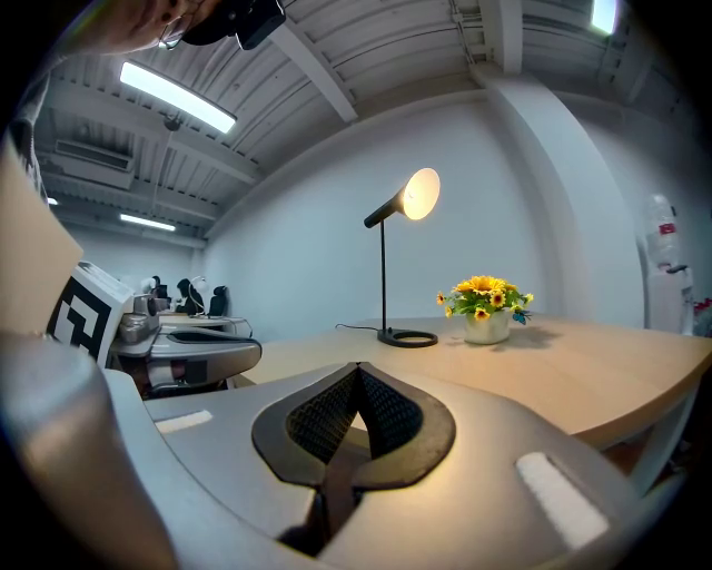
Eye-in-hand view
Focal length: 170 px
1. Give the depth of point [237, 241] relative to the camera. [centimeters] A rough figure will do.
~239cm
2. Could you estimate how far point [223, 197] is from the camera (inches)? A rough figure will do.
~111in
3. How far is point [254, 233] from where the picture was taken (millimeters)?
~2137mm
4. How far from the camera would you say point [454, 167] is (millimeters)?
~1032mm
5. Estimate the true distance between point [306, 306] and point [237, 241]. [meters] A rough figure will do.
~1.93m
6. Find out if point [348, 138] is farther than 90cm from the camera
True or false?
true
